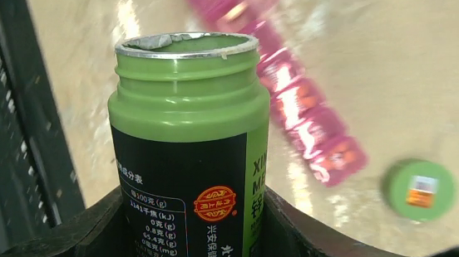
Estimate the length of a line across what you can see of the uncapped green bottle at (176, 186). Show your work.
Physical span ~ 4.5 cm
Edges: (121, 186), (264, 186)
Span in pixels = 264 - 121 = 143 px
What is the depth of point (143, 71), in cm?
8.1
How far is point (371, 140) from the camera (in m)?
0.27
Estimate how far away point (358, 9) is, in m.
0.26
